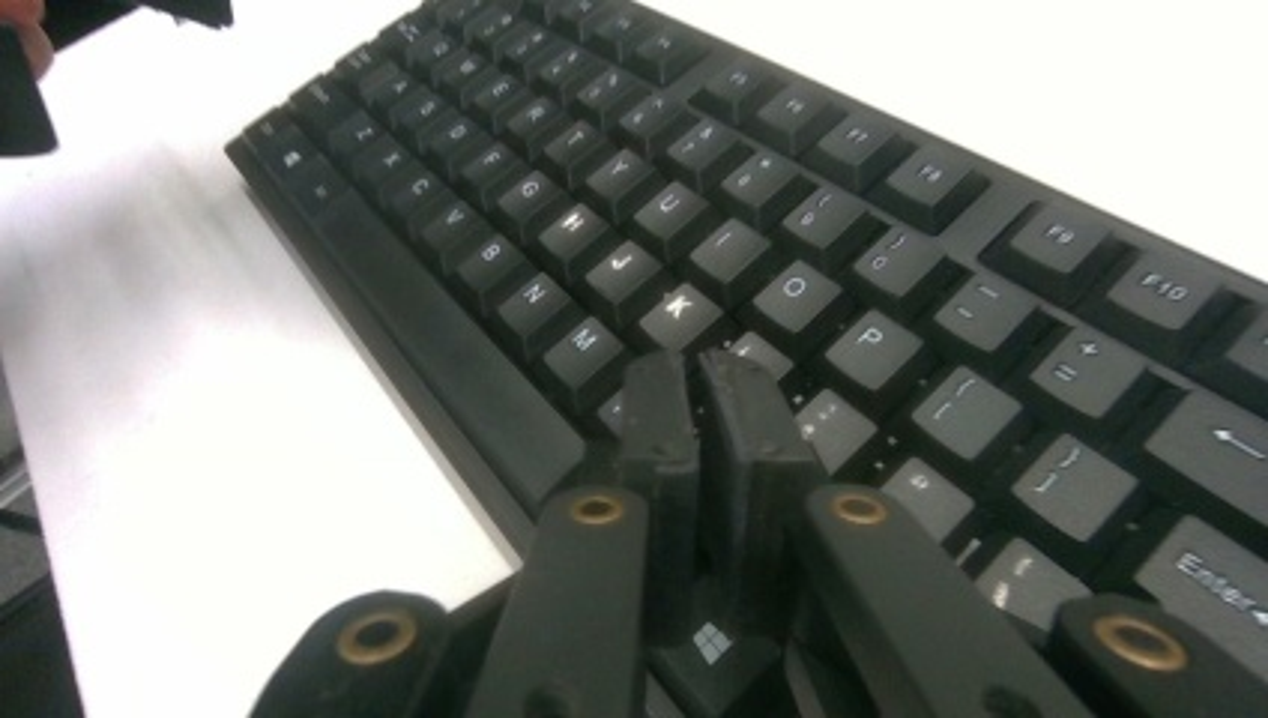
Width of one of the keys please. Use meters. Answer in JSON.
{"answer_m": 0.013}
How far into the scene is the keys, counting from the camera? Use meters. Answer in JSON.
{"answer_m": 0.135}
